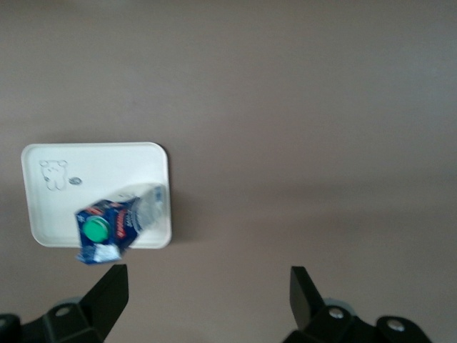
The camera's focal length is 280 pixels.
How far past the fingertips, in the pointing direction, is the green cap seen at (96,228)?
About 21.2 centimeters

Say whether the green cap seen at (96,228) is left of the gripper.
Yes

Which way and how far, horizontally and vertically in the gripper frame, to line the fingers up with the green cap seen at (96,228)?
Left: 17.1 centimeters, down: 4.1 centimeters

